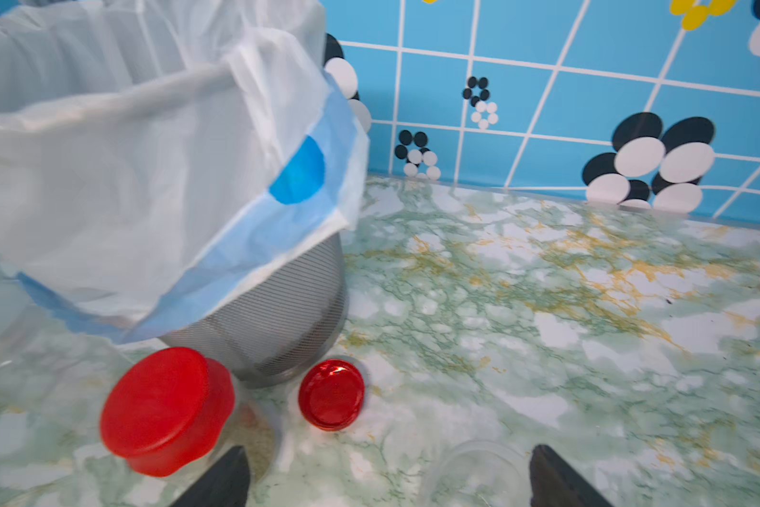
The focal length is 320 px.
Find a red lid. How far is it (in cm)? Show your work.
Position in the image: (332, 389)
Opposite edges: (300, 387), (363, 402)
Span in pixels = √((363 - 300)² + (402 - 387)²) = 65 px
Physical span ≈ 6.4 cm
Depth = focal length · physical span / span in pixels = 320 · 6.4 / 65 = 31.5 cm
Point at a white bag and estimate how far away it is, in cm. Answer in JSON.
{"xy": [106, 128], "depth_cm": 12.7}
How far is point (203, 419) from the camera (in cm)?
20.0
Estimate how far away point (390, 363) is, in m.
0.34
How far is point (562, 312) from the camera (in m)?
0.37
